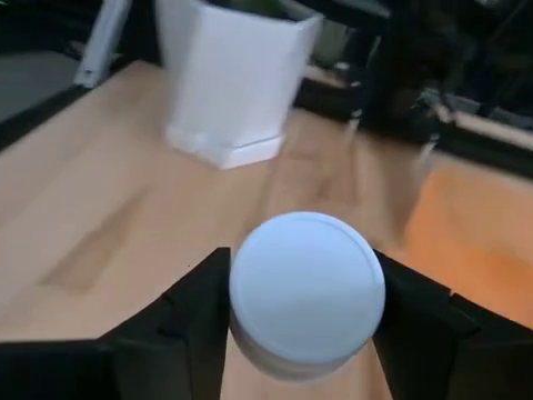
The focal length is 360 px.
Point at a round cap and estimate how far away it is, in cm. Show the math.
Location: (307, 283)
Opposite edges: (230, 287), (384, 287)
Size in pixels = 384 - 230 = 154 px
True size ≈ 3.6 cm
Depth = focal length · true size / size in pixels = 360 · 3.6 / 154 = 8.4 cm
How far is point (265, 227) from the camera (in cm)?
8.9
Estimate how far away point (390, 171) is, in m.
0.43
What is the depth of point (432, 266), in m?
0.32
